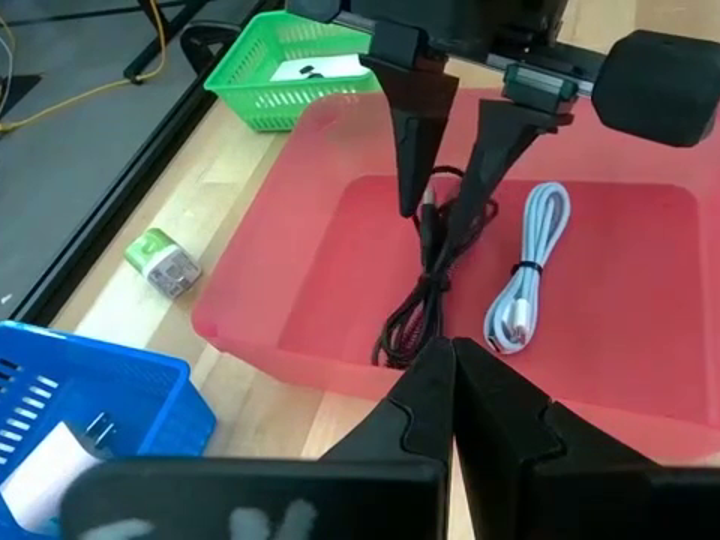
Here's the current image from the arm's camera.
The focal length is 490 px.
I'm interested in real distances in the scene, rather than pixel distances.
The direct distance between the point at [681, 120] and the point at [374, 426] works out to 6.3 inches.
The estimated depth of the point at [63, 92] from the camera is 107.8 inches.
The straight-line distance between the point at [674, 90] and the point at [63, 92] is 127.1 inches.
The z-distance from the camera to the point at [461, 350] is 3.7 inches.
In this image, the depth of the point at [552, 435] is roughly 2.4 inches.
